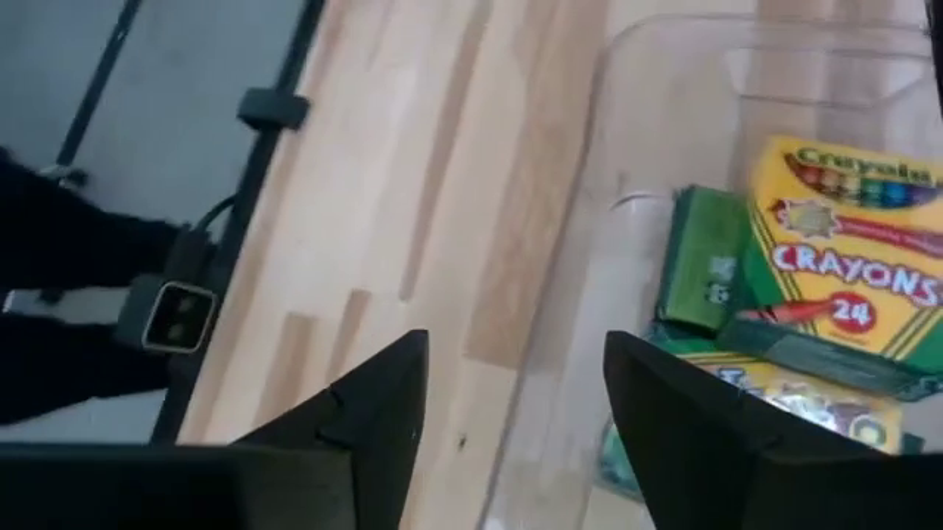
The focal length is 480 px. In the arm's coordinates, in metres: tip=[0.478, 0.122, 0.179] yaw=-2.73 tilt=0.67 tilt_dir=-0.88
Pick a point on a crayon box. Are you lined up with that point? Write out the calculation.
Crayon box: pixel (840, 287)
Going straight down, the gripper lands at: (558, 384)
Offset right in the image ~ 0.110 m
Offset up in the image ~ 0.030 m
Image right, in the arm's axes = (cos(yaw), sin(yaw)) = (cos(-2.73), sin(-2.73)) = (-0.916, -0.400)
Image up, in the arm's axes = (-sin(yaw), cos(yaw)) = (0.400, -0.916)
Move = offset right * image right + offset up * image up = 0.110 * (-0.916, -0.400) + 0.030 * (0.400, -0.916) = (-0.089, -0.071) m
Target = tip + move = (0.478, 0.122) + (-0.089, -0.071) = (0.389, 0.051) m
Distance to move = sqrt((-0.089)**2 + (-0.071)**2) = 0.114 m
Lined up (within 0.02 m)? 0.114 >= 0.02, so no
